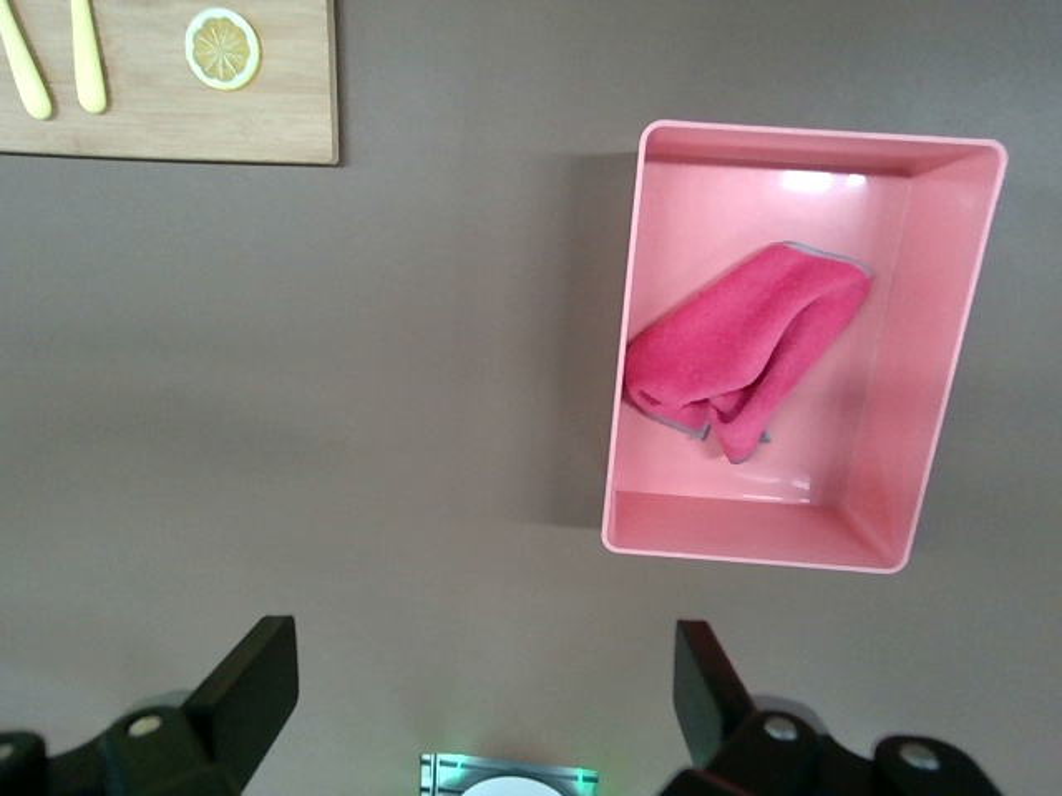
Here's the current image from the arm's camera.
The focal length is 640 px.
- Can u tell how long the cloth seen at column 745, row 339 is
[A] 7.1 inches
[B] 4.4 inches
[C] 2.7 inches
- A
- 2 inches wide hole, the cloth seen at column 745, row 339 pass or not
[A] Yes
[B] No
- B
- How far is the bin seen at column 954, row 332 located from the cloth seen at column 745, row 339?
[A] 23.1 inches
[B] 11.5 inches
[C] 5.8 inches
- C
